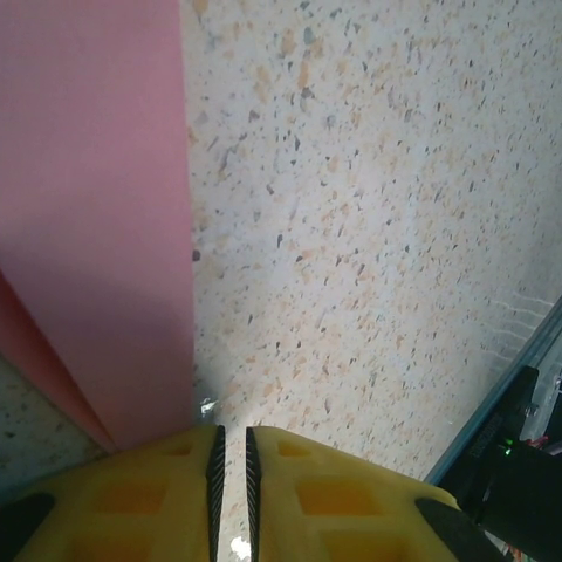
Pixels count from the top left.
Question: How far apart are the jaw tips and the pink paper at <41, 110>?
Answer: About 7.1 cm

